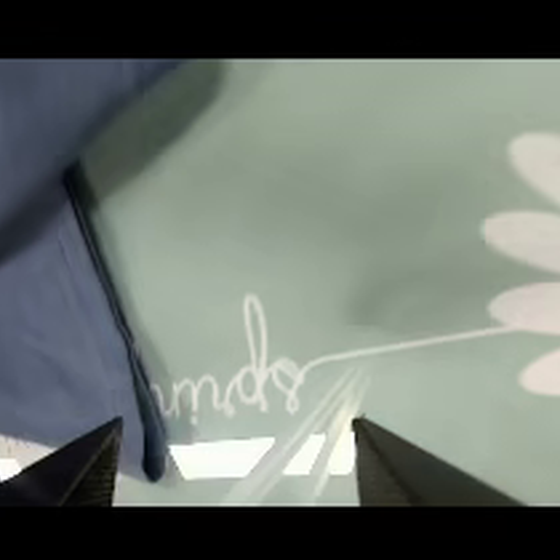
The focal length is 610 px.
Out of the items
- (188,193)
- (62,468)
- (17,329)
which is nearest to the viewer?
(62,468)

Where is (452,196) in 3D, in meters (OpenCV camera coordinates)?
(0.045, -0.022, 0.165)

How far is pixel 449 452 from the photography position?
197 millimetres

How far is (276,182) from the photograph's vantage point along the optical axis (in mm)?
189

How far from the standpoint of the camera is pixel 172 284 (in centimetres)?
22.7

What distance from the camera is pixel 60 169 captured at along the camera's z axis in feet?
0.756

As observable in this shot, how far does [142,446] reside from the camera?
277mm

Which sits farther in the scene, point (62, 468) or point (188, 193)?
point (188, 193)

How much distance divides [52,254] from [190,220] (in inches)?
3.11

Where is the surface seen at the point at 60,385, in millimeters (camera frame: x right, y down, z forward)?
(-108, 52, 291)

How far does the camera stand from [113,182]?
0.724 ft

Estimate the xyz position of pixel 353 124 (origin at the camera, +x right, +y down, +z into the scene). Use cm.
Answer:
(2.0, -4.2, 17.0)

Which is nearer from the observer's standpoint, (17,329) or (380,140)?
(380,140)

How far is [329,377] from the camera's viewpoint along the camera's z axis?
20.8 cm

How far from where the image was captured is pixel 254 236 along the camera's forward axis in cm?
20.0

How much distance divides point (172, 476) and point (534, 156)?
0.202m

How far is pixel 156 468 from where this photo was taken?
0.278 metres

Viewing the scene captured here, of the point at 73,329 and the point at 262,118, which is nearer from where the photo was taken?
the point at 262,118

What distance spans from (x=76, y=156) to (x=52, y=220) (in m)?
0.035

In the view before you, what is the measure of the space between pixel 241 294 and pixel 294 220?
0.037 m

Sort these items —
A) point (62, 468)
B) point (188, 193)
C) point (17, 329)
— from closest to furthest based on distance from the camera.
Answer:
point (62, 468) < point (188, 193) < point (17, 329)

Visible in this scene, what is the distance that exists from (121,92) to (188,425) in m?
0.135

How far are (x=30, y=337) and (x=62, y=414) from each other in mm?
44
